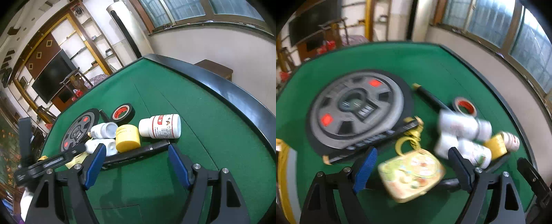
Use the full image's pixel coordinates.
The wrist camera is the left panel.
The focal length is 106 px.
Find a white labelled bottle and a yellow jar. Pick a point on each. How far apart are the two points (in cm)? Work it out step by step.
White labelled bottle: at (160, 127), depth ~ 14.6 cm
Yellow jar: at (127, 136), depth ~ 15.8 cm
Difference across the image ~ 4.9 cm
Depth difference = 15.8 - 14.6 = 1.2 cm
Straight-line distance = sqrt(difference across the image**2 + depth difference**2) = sqrt(4.9**2 + 1.2**2) = 5.0 cm
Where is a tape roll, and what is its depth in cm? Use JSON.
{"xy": [123, 113], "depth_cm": 25.1}
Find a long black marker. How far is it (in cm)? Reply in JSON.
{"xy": [134, 155], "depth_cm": 15.0}
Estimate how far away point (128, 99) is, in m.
0.316
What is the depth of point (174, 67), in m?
0.309
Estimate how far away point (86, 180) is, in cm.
6.1
